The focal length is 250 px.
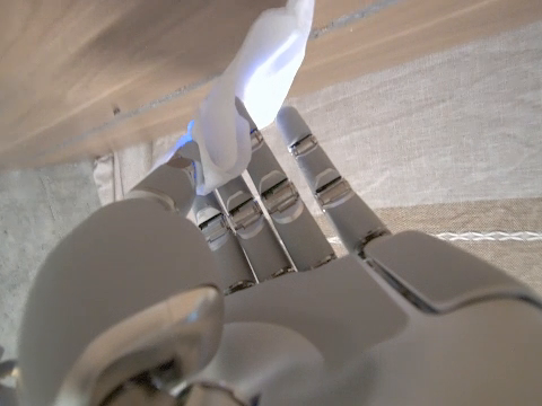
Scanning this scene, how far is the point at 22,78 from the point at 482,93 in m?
0.546

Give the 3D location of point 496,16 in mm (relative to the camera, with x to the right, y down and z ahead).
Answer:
(246, -189, 307)

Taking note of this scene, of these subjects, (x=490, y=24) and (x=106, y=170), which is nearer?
(x=490, y=24)

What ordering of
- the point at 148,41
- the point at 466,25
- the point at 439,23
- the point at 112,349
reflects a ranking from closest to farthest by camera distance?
the point at 112,349 → the point at 148,41 → the point at 439,23 → the point at 466,25

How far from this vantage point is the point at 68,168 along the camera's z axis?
2.575ft

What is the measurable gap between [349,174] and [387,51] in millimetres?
201

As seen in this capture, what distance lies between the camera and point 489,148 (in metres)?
0.410

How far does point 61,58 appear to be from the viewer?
0.533 feet

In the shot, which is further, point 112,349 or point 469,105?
point 469,105

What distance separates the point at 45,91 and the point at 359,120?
0.446 m

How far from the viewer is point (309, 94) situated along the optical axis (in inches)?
19.61

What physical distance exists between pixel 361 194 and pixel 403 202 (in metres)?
0.069

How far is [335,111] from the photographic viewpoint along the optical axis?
0.485 meters

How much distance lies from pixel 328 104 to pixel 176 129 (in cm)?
34.6

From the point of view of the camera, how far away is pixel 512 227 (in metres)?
0.417

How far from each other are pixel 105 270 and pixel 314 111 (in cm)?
50.0

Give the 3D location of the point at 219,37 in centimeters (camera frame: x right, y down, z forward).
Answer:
(-4.0, -11.6, 19.2)

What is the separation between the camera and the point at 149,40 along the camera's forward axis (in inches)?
6.64

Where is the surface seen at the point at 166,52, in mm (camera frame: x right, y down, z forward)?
(-83, -109, 193)

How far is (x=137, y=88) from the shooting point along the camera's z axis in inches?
10.05

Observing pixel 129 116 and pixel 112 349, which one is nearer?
pixel 112 349

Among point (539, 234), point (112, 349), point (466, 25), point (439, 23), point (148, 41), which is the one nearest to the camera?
point (112, 349)

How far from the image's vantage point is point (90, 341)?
0.039m
